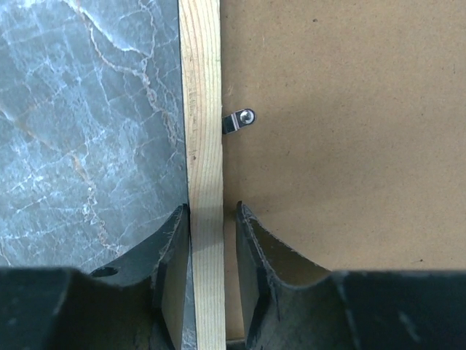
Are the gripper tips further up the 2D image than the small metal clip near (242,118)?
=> No
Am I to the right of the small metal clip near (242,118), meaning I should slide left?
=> No
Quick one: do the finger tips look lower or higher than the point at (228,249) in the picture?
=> Higher
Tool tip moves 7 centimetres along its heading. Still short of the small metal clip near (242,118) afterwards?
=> No
